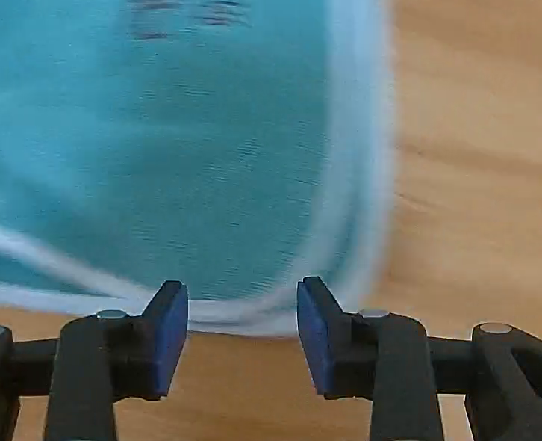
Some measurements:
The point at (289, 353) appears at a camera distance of 7.4 in.
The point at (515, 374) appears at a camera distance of 3.0 in.
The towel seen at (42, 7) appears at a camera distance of 8.2 in.
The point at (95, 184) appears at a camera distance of 7.6 in.
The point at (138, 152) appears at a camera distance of 7.7 in.
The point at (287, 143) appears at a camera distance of 7.9 in.
